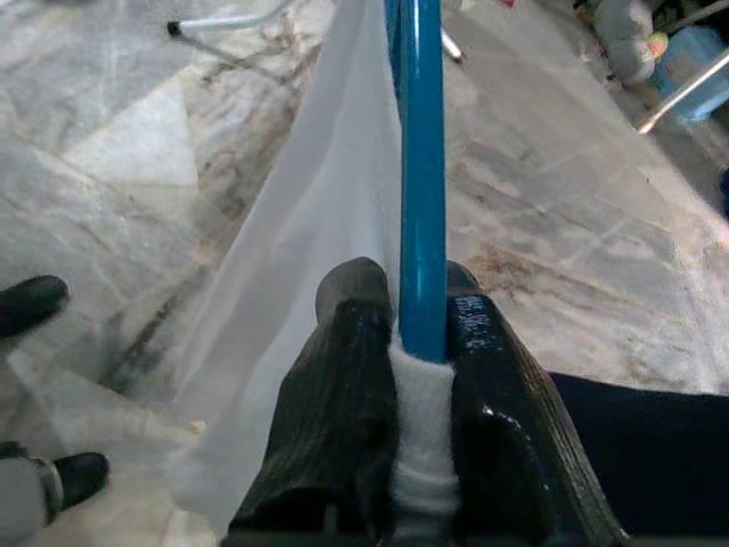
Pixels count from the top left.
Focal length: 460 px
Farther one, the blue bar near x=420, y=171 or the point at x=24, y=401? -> The point at x=24, y=401.
